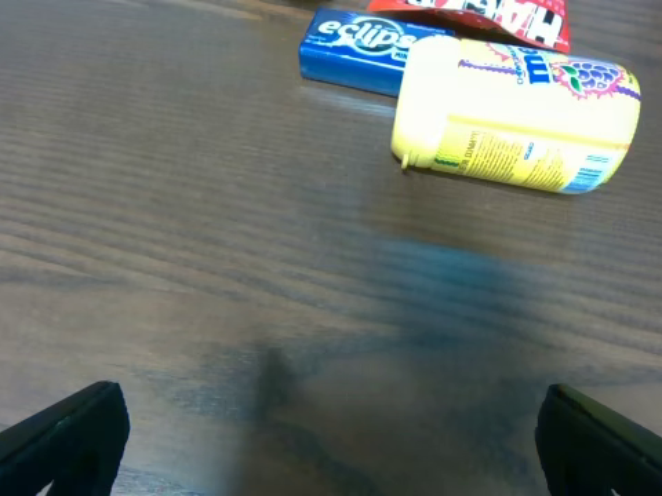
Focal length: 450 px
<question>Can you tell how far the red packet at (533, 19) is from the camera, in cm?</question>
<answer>25 centimeters</answer>
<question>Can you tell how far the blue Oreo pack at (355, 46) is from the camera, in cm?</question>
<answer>23 centimeters</answer>
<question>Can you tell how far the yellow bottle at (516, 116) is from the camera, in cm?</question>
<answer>17 centimeters</answer>
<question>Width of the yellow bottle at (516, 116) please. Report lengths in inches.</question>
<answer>2 inches</answer>
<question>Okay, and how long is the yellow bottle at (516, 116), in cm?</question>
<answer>9 centimeters</answer>
